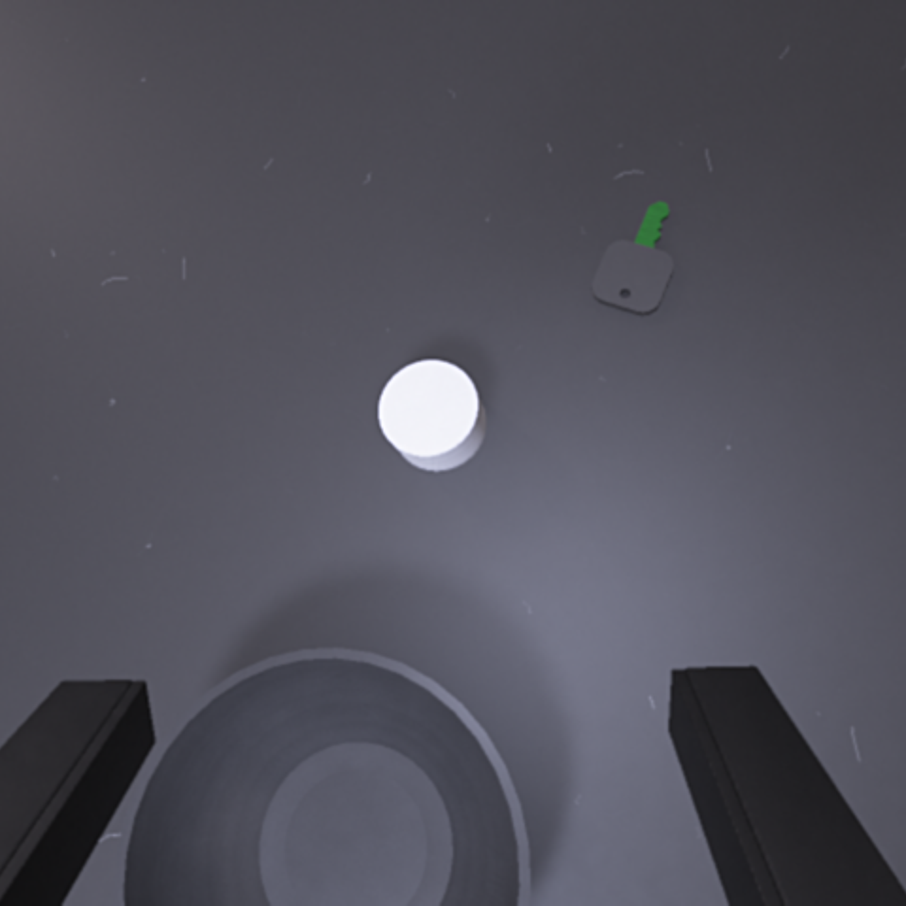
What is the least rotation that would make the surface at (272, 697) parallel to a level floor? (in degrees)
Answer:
Approx. 61 deg
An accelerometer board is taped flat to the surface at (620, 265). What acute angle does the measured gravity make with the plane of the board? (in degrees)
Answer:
Approx. 90 deg
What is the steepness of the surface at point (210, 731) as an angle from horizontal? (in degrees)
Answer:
Approx. 67 deg
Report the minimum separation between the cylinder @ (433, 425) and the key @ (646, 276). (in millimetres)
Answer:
Approx. 58 mm
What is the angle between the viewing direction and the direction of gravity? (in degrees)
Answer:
Approx. 20 deg
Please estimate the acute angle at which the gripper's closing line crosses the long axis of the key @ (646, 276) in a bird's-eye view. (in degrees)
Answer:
Approx. 66 deg
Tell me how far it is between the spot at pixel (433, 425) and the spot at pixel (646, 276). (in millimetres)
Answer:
Approx. 98 mm
